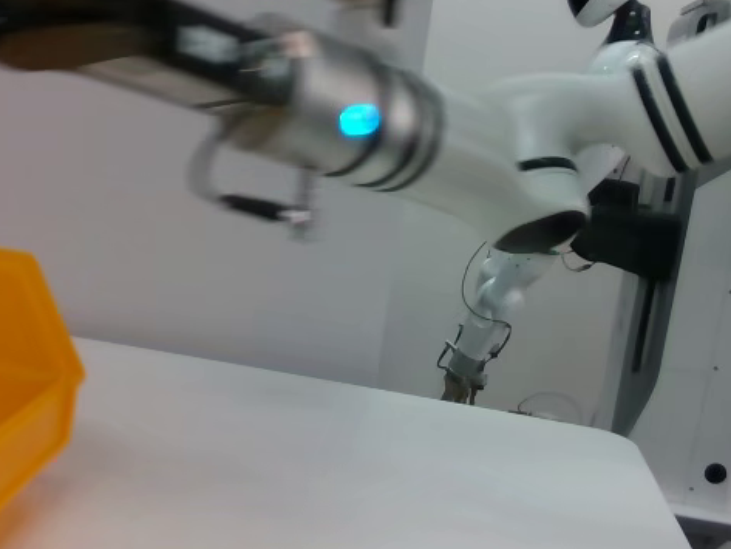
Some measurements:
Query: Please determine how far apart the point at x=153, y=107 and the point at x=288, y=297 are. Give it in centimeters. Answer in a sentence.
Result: The point at x=153, y=107 and the point at x=288, y=297 sit about 19.6 cm from each other.
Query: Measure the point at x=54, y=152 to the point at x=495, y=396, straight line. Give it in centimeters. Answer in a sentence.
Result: The vector from the point at x=54, y=152 to the point at x=495, y=396 has a length of 217.6 cm.
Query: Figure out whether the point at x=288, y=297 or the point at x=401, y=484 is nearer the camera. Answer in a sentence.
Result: The point at x=401, y=484 and the point at x=288, y=297 differ in depth, and the closer of them is the point at x=401, y=484.
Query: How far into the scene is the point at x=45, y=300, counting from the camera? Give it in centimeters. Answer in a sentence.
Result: By my estimate, the point at x=45, y=300 is 49.1 cm from the camera.
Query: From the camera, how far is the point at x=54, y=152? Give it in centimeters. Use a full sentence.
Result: The distance from the camera to the point at x=54, y=152 comes out to 79.2 cm.
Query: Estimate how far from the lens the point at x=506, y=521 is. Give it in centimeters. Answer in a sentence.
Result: From where the picture was taken, the point at x=506, y=521 is about 55.2 cm away.
